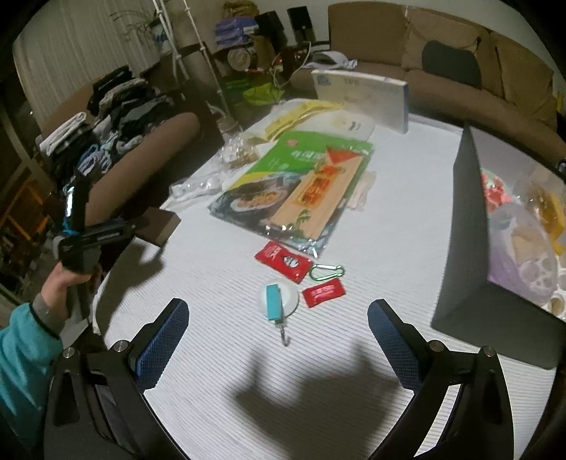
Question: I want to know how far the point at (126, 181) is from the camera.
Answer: Its depth is about 70.6 cm.

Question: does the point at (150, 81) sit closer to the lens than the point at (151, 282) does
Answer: Nope

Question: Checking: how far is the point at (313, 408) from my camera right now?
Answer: I'd say 17.2 cm.

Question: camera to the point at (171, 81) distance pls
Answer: It's roughly 93.7 cm from the lens.

